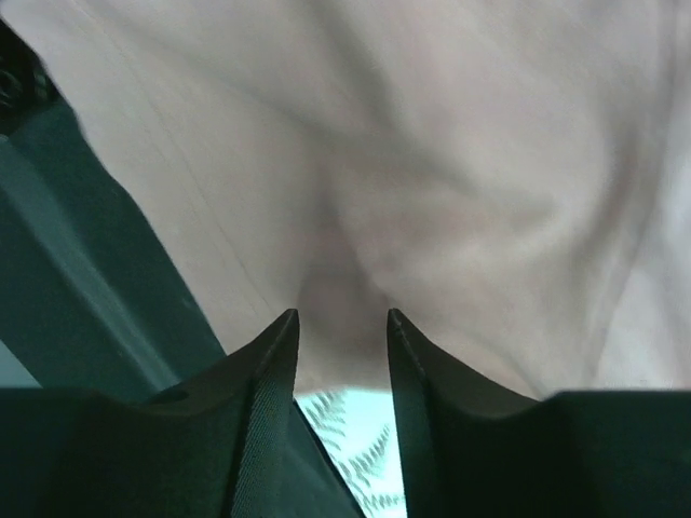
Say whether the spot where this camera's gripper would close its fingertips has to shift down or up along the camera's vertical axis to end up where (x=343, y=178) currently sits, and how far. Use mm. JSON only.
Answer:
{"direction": "up", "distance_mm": 46}

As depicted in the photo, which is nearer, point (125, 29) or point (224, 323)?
point (125, 29)

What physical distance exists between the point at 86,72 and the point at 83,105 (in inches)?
0.42

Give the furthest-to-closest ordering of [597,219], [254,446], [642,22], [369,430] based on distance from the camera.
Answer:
[369,430]
[597,219]
[642,22]
[254,446]

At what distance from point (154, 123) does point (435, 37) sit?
0.091 metres

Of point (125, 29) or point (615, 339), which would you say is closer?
point (125, 29)

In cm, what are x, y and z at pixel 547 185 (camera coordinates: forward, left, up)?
(12.6, -6.0, 2.4)

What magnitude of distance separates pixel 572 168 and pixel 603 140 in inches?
0.41

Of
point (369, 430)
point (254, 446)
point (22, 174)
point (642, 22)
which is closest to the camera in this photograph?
point (254, 446)

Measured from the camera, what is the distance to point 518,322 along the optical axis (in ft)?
0.492

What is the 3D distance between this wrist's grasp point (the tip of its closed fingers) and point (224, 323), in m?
0.052

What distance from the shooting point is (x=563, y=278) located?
0.458 feet

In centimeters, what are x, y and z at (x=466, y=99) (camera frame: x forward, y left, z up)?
(11.9, -3.4, 4.6)

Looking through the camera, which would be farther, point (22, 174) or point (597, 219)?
point (22, 174)

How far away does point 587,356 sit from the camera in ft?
0.501

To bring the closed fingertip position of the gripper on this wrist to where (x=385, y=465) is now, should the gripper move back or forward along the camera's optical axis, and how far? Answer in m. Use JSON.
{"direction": "forward", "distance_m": 0.047}

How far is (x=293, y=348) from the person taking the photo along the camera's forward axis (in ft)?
0.419

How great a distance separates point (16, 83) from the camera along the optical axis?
0.450 ft

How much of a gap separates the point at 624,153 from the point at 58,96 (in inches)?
6.94

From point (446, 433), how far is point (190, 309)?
5.30 inches

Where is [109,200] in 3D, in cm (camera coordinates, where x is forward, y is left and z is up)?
(15.3, 8.6, 2.3)

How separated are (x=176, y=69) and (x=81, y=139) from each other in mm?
45

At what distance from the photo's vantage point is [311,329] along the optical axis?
0.544 ft

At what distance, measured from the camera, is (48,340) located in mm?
192

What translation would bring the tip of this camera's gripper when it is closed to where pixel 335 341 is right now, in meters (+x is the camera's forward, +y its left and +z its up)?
(0.018, 0.003, -0.011)

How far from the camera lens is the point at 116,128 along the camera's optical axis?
0.460 feet

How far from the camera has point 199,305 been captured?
0.553 feet
